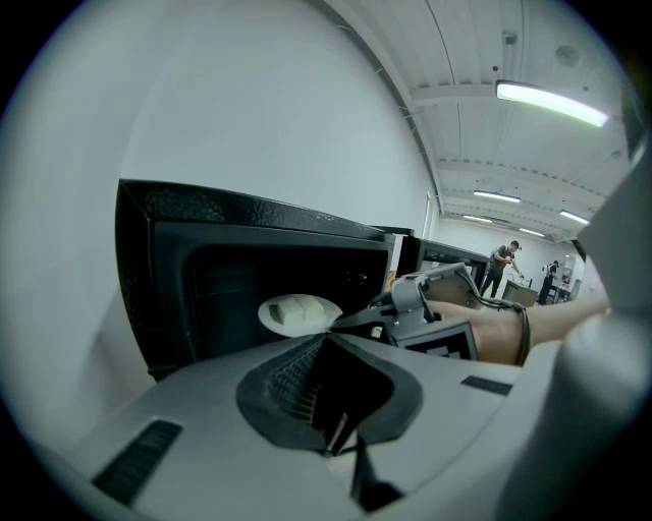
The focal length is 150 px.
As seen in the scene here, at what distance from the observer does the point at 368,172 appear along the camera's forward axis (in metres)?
1.04

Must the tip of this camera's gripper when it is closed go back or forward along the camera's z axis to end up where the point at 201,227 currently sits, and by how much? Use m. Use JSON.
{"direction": "back", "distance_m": 0.041}

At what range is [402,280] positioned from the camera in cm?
15.9

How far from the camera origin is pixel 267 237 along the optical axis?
101mm

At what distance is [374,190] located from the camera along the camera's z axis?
1.14 meters

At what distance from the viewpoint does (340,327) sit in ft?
0.63

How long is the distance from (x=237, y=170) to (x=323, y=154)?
1.508ft

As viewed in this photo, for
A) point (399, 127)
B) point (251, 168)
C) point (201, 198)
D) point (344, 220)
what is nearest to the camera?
point (201, 198)

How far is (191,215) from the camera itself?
6.3 cm

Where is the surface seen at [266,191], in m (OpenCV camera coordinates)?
(-0.238, -0.275, 0.561)

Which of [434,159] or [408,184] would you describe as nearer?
[408,184]

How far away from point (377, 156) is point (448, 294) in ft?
4.33

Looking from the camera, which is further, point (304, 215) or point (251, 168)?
point (251, 168)

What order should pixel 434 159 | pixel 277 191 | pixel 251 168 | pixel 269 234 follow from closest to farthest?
pixel 269 234
pixel 251 168
pixel 277 191
pixel 434 159

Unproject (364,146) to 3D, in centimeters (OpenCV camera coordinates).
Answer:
(27.4, -82.4, 93.8)

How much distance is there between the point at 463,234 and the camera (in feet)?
10.91

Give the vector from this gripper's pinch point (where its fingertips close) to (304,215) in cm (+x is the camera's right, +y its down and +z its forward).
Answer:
(-2.6, -9.0, 1.1)

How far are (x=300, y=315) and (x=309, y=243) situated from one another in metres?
0.12

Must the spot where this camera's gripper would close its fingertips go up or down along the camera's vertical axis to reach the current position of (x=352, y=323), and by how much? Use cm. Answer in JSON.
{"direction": "down", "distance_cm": 2.6}

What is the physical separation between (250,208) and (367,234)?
0.16 metres

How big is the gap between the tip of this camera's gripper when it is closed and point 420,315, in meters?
0.07

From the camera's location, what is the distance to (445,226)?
368.4 cm

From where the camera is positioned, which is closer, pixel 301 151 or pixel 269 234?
pixel 269 234

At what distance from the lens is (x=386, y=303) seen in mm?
169

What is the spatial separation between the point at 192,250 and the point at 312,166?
769 millimetres

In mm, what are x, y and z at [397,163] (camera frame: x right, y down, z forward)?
(757, -1029, 1380)

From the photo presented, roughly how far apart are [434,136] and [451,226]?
2.83m
